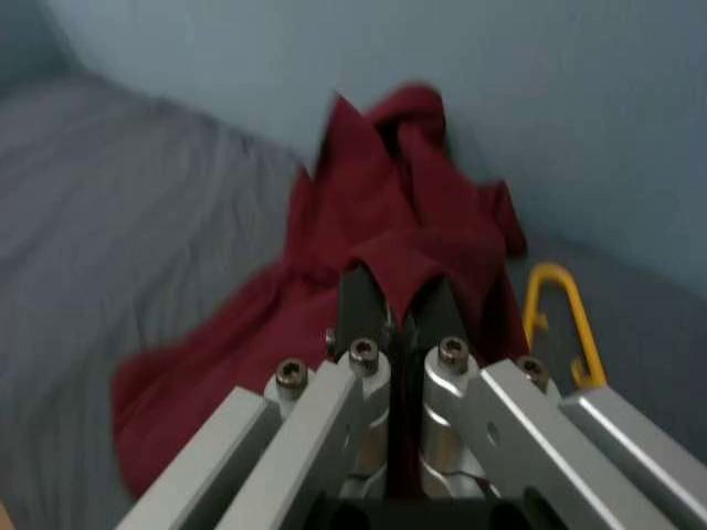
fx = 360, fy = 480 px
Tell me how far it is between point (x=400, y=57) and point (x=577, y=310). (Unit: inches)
Somewhere around 12.8 in.

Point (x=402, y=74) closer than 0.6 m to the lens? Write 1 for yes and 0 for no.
1

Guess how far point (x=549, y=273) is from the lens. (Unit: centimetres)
Depth: 43.7 cm.

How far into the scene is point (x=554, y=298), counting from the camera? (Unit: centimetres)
I'd say 43.0 cm.

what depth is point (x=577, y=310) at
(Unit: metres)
That's 0.399 m.

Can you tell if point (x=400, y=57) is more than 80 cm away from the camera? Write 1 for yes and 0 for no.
0

